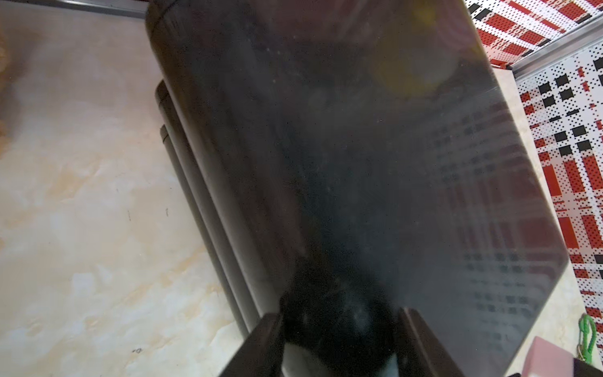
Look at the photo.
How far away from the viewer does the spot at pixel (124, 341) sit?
about 0.221 metres
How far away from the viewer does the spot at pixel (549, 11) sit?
about 0.400 metres
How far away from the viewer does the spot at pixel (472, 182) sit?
about 0.140 metres
